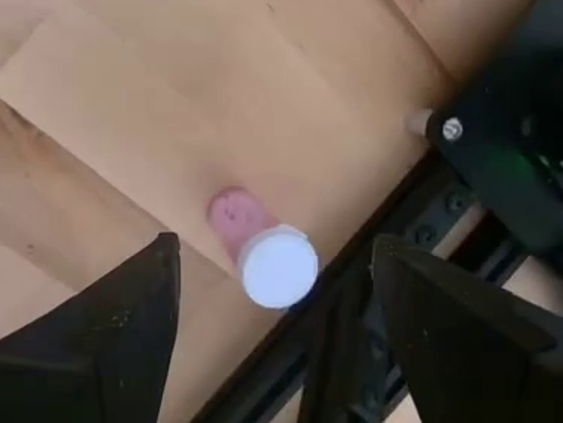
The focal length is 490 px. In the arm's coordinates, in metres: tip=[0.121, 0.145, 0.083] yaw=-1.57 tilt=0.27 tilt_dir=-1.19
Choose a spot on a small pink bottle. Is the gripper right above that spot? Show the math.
Small pink bottle: pixel (261, 252)
Spot straight below the gripper: (201, 148)
Gap right in the image ≈ 0.008 m
Gap up in the image ≈ -0.020 m
Image right, in the arm's axes = (cos(yaw), sin(yaw)) = (cos(-1.57), sin(-1.57)) = (0.001, -1.000)
Image up, in the arm's axes = (-sin(yaw), cos(yaw)) = (1.000, 0.001)
Move = gap right × image right + gap up × image up = 0.008 × (0.001, -1.000) + (-0.020) × (1.000, 0.001) = (-0.020, -0.008) m
Target = tip + move = (0.121, 0.145) + (-0.020, -0.008) = (0.101, 0.137) m
Distance to move = √((-0.020)² + (-0.008)²) = 0.022 m
Lined up (within 0.02 m)? 0.022 ≥ 0.02, so no
